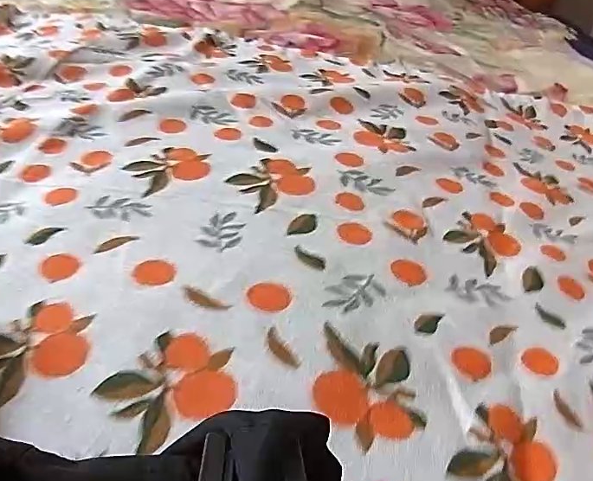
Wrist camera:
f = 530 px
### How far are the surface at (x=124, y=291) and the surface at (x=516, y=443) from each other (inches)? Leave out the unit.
6.6

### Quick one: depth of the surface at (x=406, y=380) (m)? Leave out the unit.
0.200

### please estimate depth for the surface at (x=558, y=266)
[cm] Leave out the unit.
28.4

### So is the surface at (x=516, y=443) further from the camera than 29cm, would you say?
No

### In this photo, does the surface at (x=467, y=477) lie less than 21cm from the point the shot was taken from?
Yes

